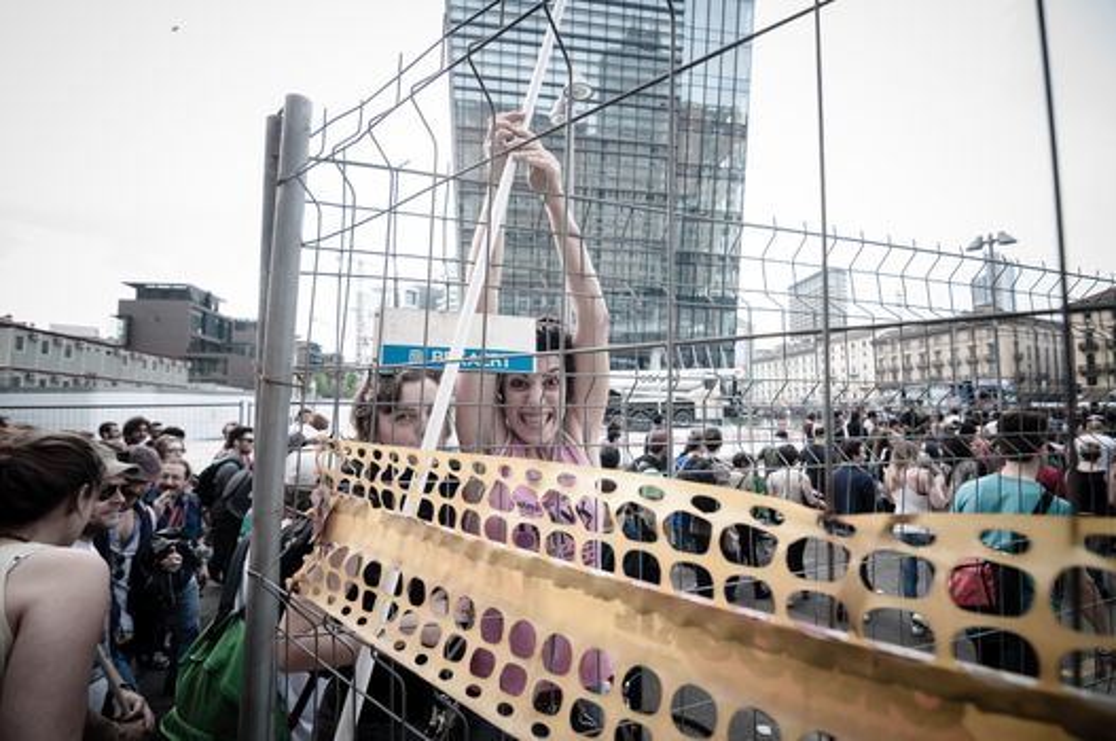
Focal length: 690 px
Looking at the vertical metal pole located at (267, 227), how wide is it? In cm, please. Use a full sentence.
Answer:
The width across the vertical metal pole located at (267, 227) works out to 3.8 cm.
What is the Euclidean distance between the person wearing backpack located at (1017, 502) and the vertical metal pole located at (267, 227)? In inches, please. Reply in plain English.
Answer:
Straight-line distance, the person wearing backpack located at (1017, 502) to the vertical metal pole located at (267, 227): 114.5 in.
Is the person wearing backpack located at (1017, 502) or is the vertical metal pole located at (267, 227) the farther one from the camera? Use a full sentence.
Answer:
Between the person wearing backpack located at (1017, 502) and the vertical metal pole located at (267, 227), the one lying at greater depth is the person wearing backpack.
